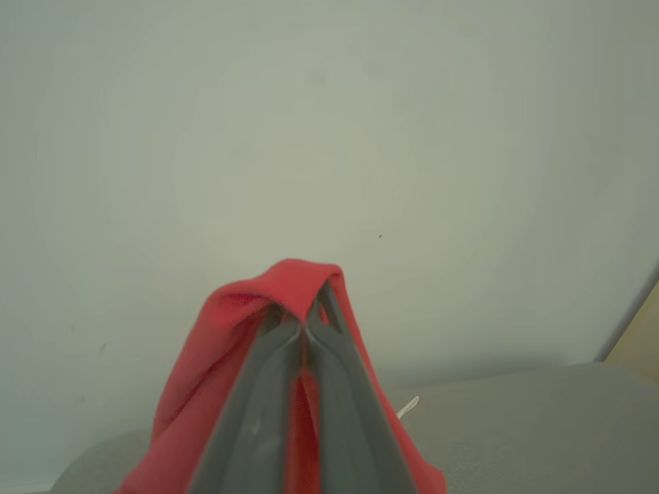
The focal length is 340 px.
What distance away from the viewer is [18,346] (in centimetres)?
38.0

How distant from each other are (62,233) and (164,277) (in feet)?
0.387

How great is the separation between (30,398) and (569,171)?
0.855 metres

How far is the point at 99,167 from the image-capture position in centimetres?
34.2

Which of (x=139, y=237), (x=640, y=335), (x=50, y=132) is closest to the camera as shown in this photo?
(x=50, y=132)

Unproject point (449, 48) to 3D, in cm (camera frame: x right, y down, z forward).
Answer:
(13.7, -22.7, 39.8)

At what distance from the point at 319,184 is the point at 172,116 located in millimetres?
178

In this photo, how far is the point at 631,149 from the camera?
54.9cm

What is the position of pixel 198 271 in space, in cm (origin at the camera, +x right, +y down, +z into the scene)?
(-16.9, 3.2, 42.0)

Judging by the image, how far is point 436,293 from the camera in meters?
0.559

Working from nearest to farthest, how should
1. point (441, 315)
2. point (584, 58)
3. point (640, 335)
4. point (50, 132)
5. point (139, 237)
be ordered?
point (50, 132)
point (139, 237)
point (584, 58)
point (441, 315)
point (640, 335)

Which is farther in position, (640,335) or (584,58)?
(640,335)

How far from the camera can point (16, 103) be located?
11.79 inches

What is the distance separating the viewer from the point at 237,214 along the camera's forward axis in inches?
16.06

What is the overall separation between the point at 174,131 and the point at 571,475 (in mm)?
603

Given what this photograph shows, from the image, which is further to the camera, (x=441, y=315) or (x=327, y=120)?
(x=441, y=315)

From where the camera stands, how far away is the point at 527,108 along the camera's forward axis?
460 millimetres

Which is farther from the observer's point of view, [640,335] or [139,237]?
[640,335]

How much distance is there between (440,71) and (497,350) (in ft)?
1.776

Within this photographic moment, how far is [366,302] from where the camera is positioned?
1.717 ft

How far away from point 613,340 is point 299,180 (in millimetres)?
904

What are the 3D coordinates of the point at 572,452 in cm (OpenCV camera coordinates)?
(31.6, 26.6, 40.8)

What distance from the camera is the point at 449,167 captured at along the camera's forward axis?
0.466 metres
